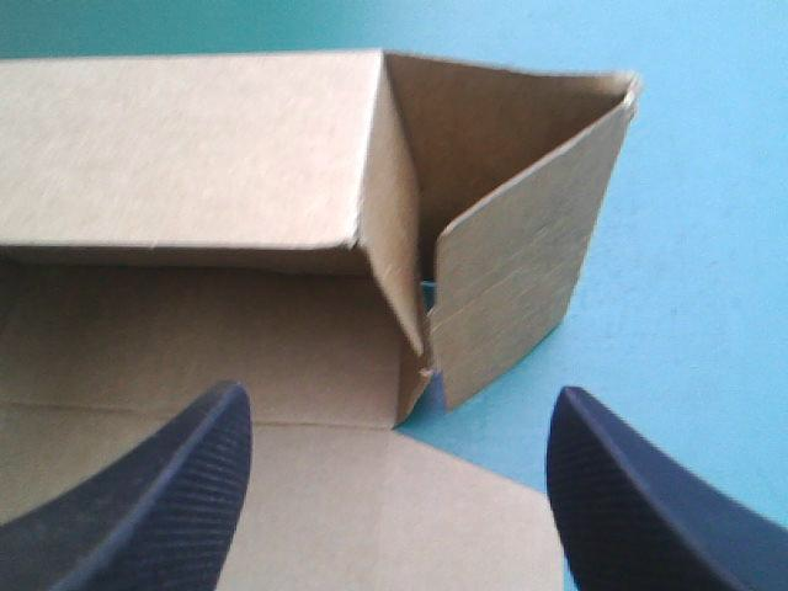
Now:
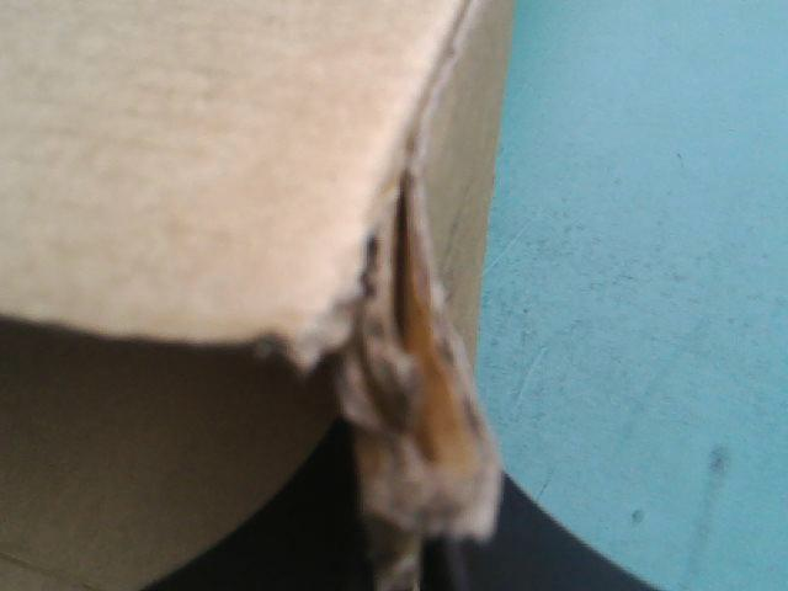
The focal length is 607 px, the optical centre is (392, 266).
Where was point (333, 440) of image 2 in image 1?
on the gripper
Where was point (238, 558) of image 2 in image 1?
on the gripper
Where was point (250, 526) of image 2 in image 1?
on the gripper
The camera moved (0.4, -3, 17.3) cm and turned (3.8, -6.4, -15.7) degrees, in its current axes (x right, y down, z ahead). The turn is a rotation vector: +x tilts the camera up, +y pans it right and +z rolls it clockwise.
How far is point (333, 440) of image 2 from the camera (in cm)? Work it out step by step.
In image 1: it moves with the camera, so can't triangulate
Depth ≈ 9.4 cm
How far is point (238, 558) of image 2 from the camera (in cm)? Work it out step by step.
In image 1: it moves with the camera, so can't triangulate
Depth ≈ 6.4 cm
